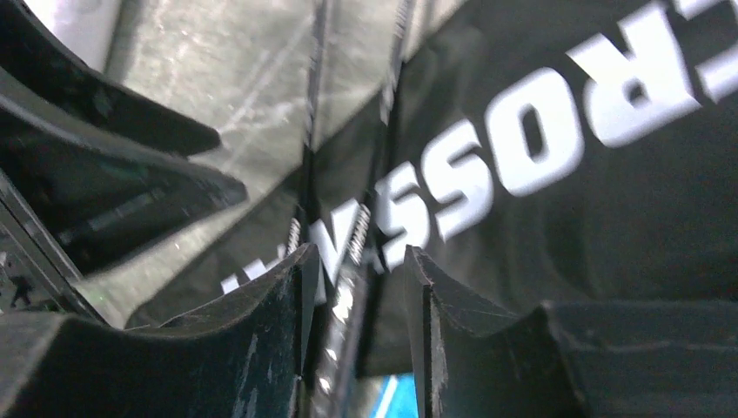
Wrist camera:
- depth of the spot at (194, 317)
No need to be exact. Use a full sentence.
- In this image, the depth of the spot at (194, 317) is roughly 3 inches.
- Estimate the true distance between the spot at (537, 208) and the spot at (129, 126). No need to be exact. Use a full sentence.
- The actual distance between the spot at (537, 208) and the spot at (129, 126) is close to 9 inches.
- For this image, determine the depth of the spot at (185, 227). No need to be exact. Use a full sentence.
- From the lens, the spot at (185, 227) is about 7 inches away.
